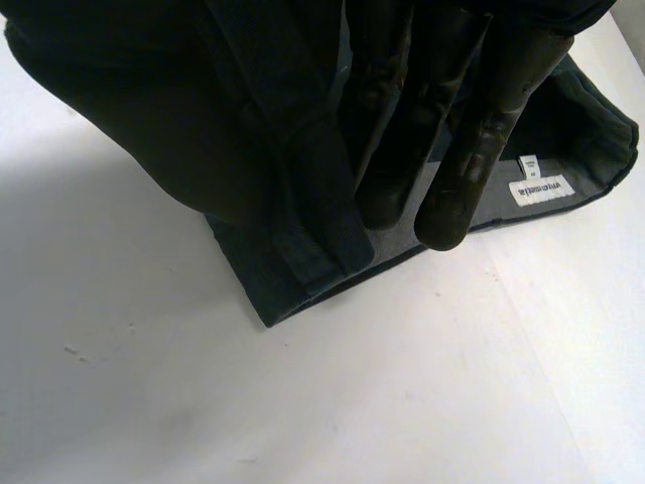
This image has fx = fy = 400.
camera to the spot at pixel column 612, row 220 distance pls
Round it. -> 18 inches
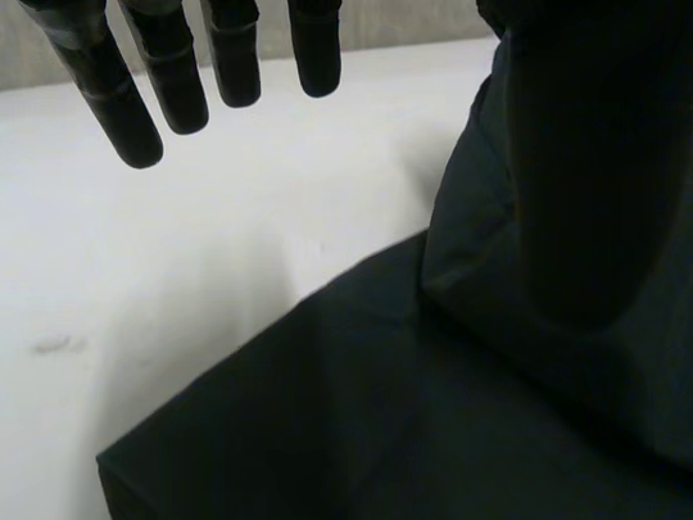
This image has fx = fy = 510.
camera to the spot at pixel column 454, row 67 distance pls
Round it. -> 26 inches
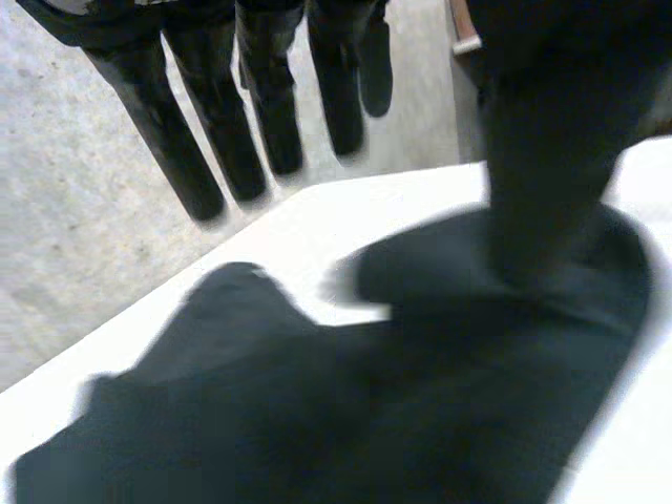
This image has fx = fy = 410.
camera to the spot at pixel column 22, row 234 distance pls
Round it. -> 25 inches
